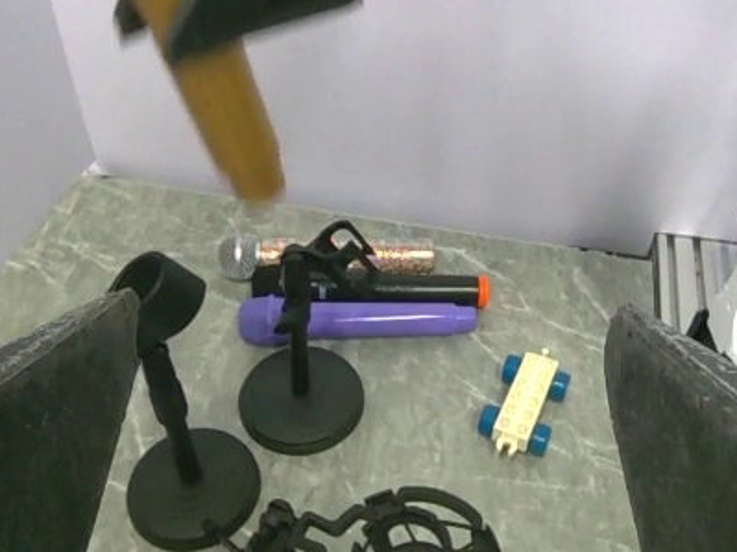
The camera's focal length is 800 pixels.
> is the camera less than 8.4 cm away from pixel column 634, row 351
nope
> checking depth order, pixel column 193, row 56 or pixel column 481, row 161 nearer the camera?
pixel column 193, row 56
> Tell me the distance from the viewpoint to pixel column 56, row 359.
approx. 11.8 cm
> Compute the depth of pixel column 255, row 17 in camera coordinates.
approx. 30.0 cm
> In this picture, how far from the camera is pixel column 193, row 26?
approx. 28.7 cm
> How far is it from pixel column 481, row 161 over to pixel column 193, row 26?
approx. 64.7 cm
